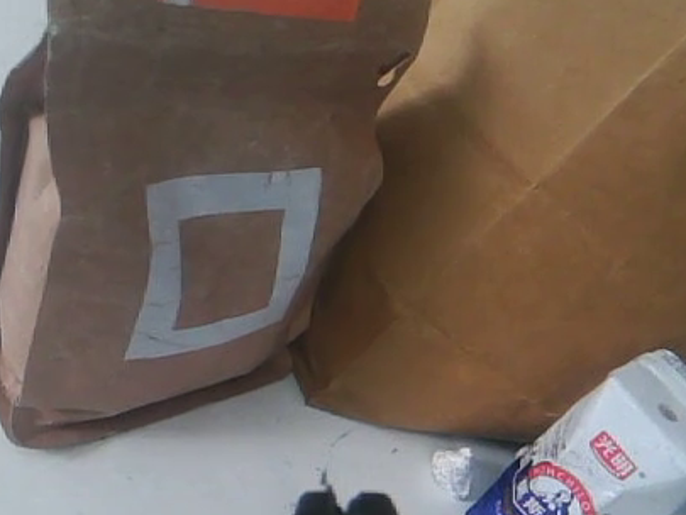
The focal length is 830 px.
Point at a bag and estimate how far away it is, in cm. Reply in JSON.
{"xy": [188, 160], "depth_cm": 23.0}
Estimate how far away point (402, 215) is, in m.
0.299
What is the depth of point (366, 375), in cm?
33.7
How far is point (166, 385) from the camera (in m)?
0.283
